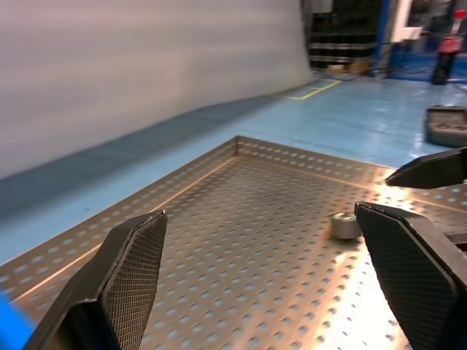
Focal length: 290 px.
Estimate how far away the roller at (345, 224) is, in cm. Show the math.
Physical size ≈ 3.1 cm
Opposite edges: (345, 213), (345, 239)
Size in the image = 239 - 213 = 26 px
Depth = focal length * physical size / size in the image = 290 * 3.1 / 26 = 34.6 cm
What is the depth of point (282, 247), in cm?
31.4
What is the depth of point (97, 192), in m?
0.425
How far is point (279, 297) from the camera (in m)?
0.258
